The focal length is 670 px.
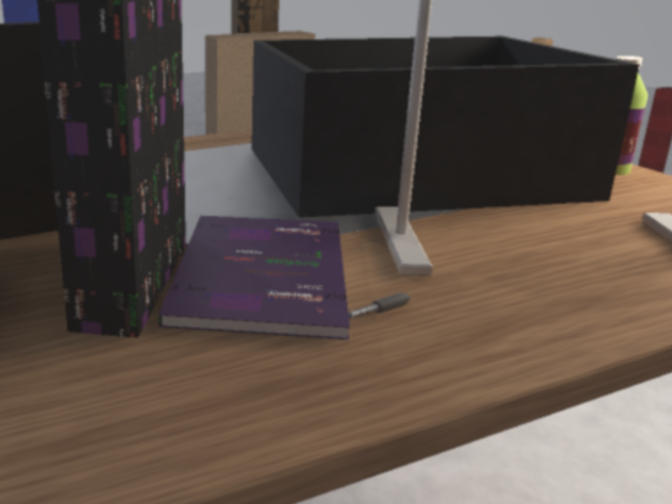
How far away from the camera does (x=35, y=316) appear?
0.54 meters

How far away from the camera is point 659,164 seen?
2.70 meters

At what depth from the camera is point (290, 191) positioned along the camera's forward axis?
822 millimetres

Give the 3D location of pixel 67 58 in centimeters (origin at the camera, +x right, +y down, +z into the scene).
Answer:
(-18.5, -13.4, 43.4)

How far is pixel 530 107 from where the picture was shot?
822mm

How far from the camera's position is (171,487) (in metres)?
0.39

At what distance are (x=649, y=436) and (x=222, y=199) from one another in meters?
1.11

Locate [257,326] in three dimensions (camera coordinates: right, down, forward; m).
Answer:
(-0.065, 0.061, 0.547)

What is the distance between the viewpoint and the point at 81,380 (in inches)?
18.46

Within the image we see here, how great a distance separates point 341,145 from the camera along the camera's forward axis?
769 mm

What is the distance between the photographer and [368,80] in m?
0.75

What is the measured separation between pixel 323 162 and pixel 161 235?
0.25m

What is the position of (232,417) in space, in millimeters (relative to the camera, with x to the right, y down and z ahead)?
(-69, 111, 450)

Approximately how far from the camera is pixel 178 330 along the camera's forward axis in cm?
54.2
